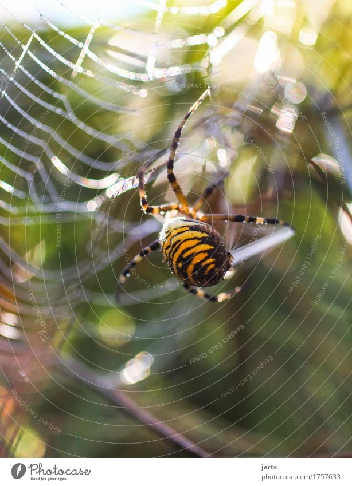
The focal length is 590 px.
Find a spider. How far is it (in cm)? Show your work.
Position in the image: (191, 233)
Endpoints: (180, 122), (204, 299)
Size in the image = √((204 - 180)² + (299 - 122)²) = 179 px
Physical size ≈ 3.1 cm
Distance = focal length · physical size / size in the image = 590 · 3.1 / 179 = 10.2 cm
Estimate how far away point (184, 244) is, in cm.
10.1
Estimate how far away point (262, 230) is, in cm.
11.7
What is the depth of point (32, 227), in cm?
13.0
